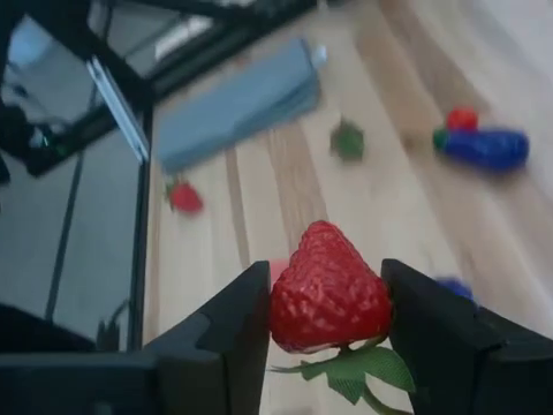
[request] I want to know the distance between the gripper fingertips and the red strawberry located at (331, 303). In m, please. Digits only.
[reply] 0.019
